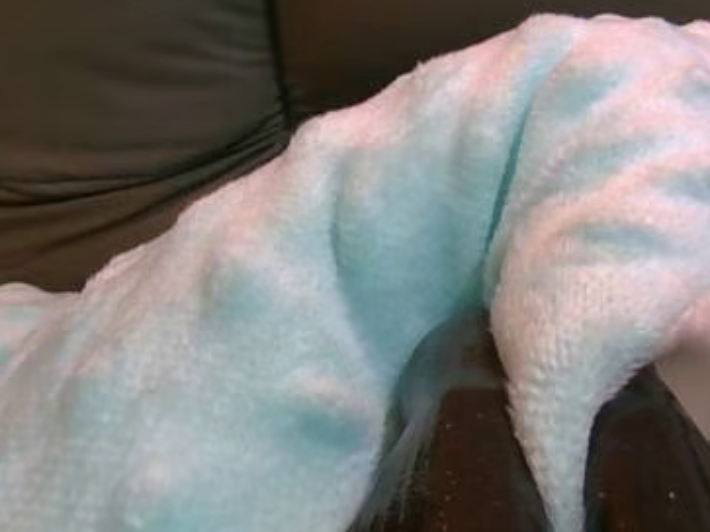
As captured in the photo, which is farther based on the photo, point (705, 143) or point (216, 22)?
point (216, 22)

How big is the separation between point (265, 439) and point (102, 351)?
2.5cm

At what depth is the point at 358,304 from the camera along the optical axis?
10.3cm

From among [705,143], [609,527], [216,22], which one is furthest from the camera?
[216,22]

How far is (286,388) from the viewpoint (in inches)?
3.62

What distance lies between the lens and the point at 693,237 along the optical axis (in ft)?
0.269

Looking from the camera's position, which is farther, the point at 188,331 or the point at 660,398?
the point at 188,331

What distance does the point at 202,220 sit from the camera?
117 millimetres

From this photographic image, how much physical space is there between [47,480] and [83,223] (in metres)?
0.897

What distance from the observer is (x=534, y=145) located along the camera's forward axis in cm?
10.2

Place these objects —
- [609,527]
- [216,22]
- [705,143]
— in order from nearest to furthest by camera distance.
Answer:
1. [609,527]
2. [705,143]
3. [216,22]

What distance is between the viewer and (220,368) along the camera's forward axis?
0.093 m

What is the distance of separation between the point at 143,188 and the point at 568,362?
90.4cm

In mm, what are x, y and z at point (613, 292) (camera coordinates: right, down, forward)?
(24, 2, 73)

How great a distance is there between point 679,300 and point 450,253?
0.035 m

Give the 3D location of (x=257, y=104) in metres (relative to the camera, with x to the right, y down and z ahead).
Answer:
(-0.107, -0.181, 0.920)

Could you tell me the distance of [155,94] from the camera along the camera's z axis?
0.904m

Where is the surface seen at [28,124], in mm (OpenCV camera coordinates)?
(-354, -154, 929)

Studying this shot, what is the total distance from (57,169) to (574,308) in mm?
935

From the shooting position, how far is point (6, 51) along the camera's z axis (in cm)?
91.3

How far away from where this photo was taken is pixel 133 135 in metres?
0.916

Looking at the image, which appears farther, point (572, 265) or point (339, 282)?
point (339, 282)
